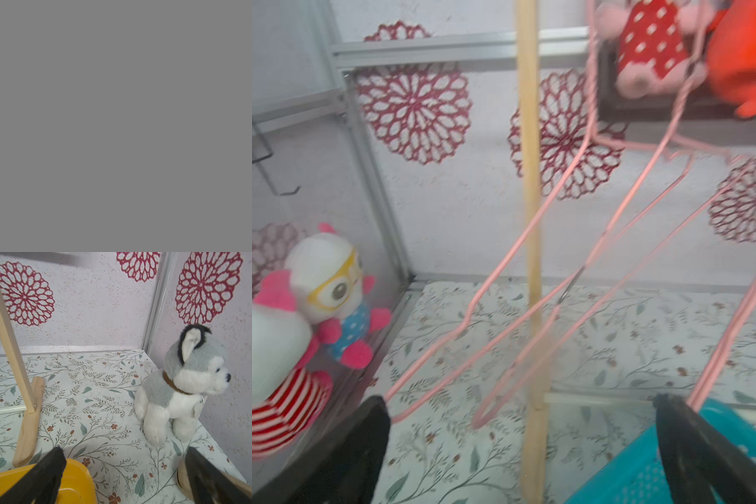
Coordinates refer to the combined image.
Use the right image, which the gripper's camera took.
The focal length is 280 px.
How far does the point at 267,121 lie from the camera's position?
1.271ft

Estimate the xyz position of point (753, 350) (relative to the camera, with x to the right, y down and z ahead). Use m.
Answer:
(0.399, 0.148, 0.416)

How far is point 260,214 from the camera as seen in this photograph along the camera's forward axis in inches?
15.09

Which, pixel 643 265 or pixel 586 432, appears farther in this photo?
pixel 643 265

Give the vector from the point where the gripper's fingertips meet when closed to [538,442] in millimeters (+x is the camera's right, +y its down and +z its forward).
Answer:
(36, 176, 260)

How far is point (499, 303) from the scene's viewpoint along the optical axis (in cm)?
57.1

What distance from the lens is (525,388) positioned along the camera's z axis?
1.394 feet

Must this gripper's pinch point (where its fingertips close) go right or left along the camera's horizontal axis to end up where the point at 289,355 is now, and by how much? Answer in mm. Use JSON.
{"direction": "left", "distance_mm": 245}

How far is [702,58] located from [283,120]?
535mm

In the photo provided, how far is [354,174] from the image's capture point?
0.542 m

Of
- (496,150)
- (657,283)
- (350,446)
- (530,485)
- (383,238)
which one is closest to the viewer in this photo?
(350,446)

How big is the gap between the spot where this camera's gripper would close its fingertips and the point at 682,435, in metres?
0.046

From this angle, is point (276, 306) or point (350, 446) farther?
point (276, 306)

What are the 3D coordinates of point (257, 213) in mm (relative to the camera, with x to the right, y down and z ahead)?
(-304, -45, 379)

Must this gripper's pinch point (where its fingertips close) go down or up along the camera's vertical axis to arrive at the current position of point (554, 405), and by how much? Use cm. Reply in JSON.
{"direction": "down", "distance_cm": 15.5}

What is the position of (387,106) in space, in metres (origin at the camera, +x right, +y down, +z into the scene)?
(-0.200, -0.238, 0.510)

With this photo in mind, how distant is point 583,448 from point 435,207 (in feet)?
1.553

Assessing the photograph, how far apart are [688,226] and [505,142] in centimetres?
38.5

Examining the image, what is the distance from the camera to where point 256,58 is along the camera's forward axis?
384 mm

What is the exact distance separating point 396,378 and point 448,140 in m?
0.390

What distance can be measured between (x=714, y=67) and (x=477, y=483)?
20.54 inches

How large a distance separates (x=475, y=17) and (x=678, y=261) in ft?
1.815

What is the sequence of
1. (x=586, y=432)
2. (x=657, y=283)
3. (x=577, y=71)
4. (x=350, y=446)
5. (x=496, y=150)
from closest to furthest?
(x=350, y=446) → (x=586, y=432) → (x=577, y=71) → (x=496, y=150) → (x=657, y=283)

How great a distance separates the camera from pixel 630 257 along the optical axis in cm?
58.1

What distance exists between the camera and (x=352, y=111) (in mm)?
506

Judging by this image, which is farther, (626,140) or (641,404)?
(626,140)

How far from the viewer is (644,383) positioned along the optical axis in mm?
403
